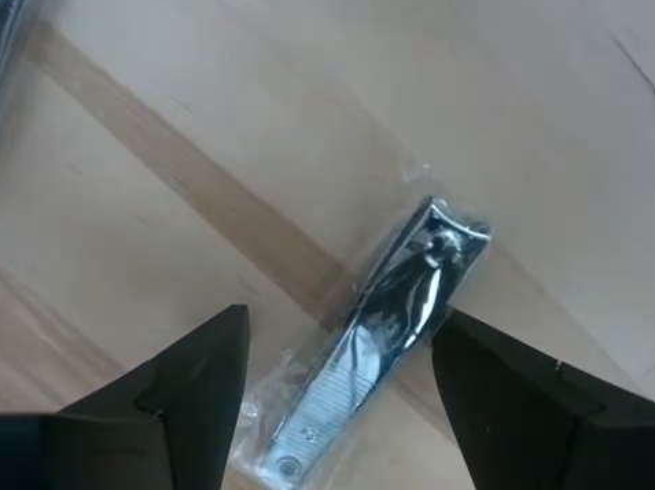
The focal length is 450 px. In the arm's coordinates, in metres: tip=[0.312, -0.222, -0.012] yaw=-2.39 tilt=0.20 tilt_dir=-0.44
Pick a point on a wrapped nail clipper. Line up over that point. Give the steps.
Wrapped nail clipper: pixel (374, 338)
Spot straight below the gripper: (346, 325)
Error right in the picture ≈ 0.006 m
Error up in the picture ≈ 0.000 m
Picture right, in the arm's axes = (cos(yaw), sin(yaw)) = (cos(-2.39), sin(-2.39)) = (-0.731, -0.683)
Picture up, in the arm's axes = (-sin(yaw), cos(yaw)) = (0.683, -0.731)
Move = error right × picture right + error up × picture up = 0.006 × (-0.731, -0.683) + 0.000 × (0.683, -0.731) = (-0.004, -0.004) m
New position = tip + move = (0.312, -0.222) + (-0.004, -0.004) = (0.308, -0.226) m
Length of the move = √((-0.004)² + (-0.004)²) = 0.006 m
Lined up before moving (within 0.02 m)? 0.006 < 0.02, so yes
